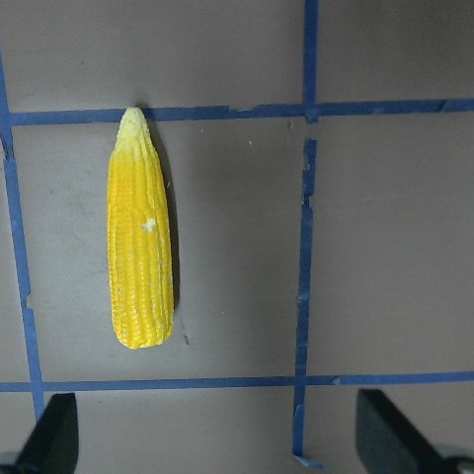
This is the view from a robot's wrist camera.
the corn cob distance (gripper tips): 0.19 m
